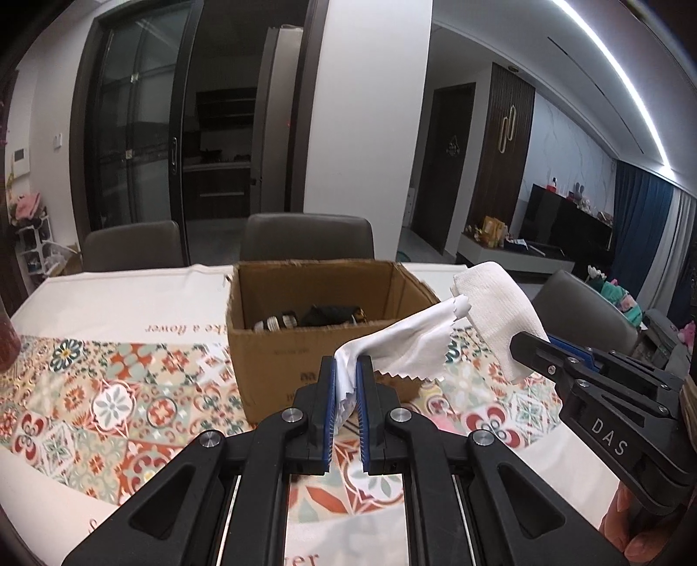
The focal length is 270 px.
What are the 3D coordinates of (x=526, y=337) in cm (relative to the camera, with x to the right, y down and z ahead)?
(10.8, 2.5, 13.2)

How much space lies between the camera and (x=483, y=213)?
8.070 feet

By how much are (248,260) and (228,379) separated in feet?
1.37

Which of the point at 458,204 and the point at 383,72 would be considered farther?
the point at 458,204

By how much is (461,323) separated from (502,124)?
258.7 centimetres

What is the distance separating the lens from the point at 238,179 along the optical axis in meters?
2.90

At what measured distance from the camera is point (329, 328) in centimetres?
24.1

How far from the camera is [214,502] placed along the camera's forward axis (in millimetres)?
44

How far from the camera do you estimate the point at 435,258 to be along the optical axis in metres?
2.88

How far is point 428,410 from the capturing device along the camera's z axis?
346 mm

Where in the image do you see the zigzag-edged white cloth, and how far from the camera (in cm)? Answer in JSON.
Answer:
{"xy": [410, 343], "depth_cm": 12.6}

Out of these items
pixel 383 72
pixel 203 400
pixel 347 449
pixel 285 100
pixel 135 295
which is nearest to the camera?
pixel 347 449

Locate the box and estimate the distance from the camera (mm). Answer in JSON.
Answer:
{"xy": [279, 348], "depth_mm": 236}

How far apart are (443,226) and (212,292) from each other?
115.68 inches

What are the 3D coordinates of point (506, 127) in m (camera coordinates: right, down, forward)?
(1.610, -1.687, 1.916)

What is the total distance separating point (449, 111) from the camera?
2.53m

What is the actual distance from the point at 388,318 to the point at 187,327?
364mm

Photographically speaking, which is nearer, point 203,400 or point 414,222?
point 203,400

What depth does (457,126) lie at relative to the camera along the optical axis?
246.9 cm
